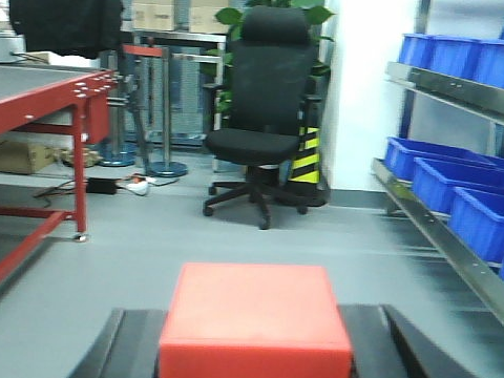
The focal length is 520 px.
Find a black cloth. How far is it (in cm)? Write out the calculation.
Position in the image: (67, 13)
Opposite edges: (9, 13), (121, 19)
Size in the image = √((121 − 9)² + (19 − 13)²) = 112 px
Actual size ≈ 51.0 cm
Depth = focal length × actual size ÷ size in the image = 520 × 51.0 ÷ 112 = 236.8 cm
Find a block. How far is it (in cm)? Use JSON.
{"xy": [255, 375], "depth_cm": 8.5}
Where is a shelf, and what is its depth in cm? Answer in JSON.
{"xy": [477, 97], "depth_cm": 176.6}
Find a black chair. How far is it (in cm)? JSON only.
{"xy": [261, 91], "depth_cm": 302.9}
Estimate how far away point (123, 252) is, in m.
2.410
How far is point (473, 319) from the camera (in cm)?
202.3
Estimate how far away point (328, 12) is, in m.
3.332
